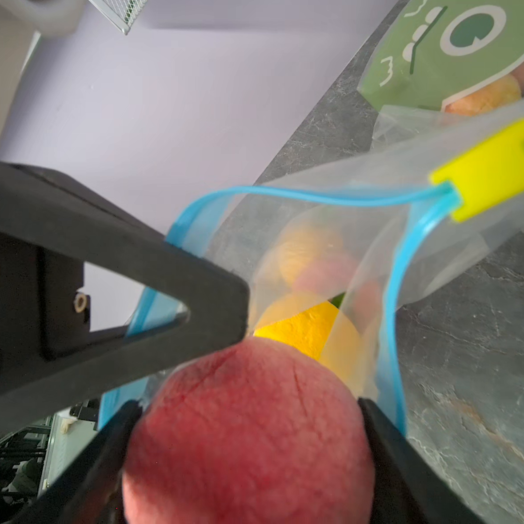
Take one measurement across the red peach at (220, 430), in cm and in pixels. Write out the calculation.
Real span ≈ 6.0 cm
Endpoints: (134, 430), (364, 430)
Span in pixels = 364 - 134 = 230 px
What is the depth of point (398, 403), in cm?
9.9
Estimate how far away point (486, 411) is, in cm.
20.6
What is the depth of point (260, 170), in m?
0.598
